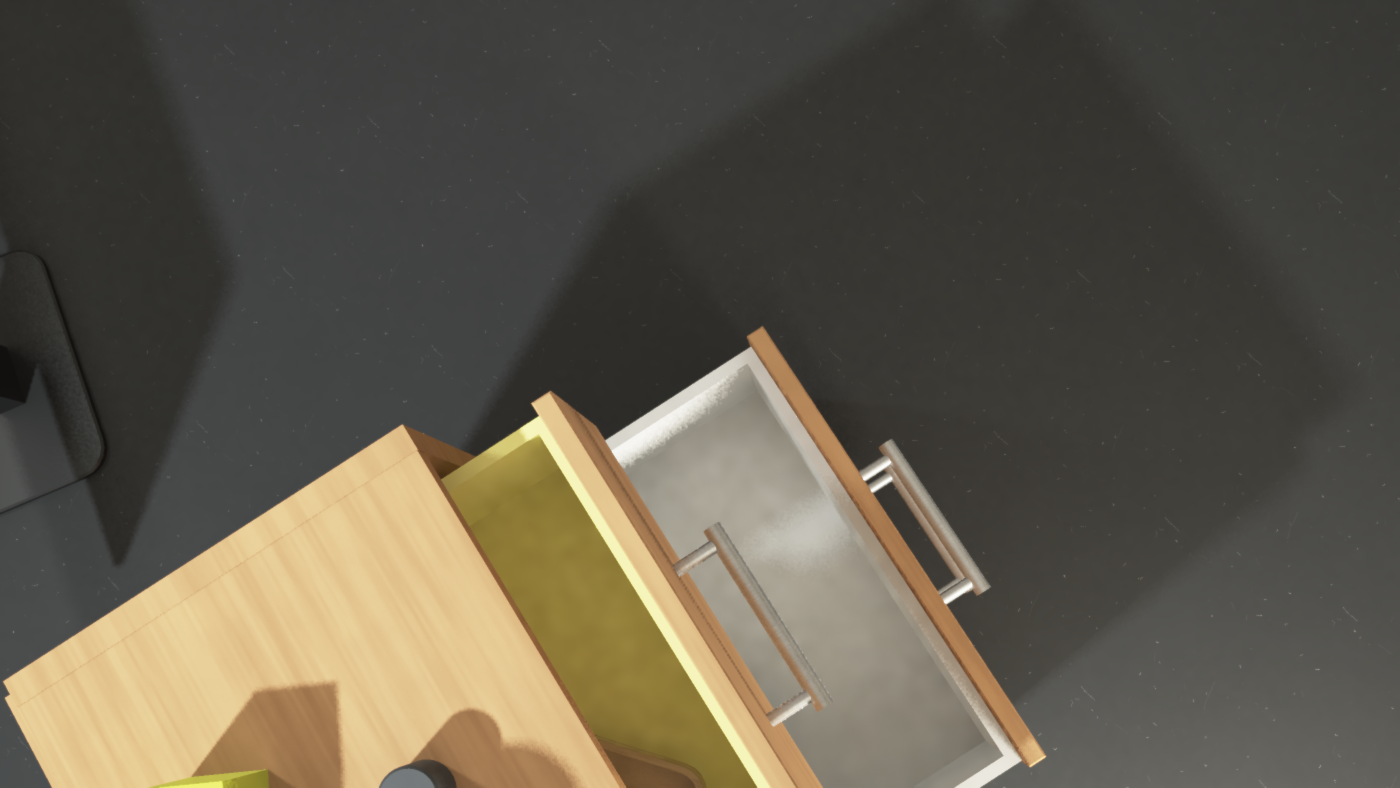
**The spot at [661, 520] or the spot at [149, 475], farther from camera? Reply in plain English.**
the spot at [149, 475]

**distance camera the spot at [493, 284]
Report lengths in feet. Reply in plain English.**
Close to 4.4 feet.

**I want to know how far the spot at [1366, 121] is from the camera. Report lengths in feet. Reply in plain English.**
Around 4.2 feet.

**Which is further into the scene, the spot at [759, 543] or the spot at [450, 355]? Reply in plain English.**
Looks like the spot at [450, 355].

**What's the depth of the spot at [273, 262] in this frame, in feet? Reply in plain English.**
I'd estimate 4.4 feet.

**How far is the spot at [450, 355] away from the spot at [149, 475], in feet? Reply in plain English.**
Best guess: 0.9 feet.

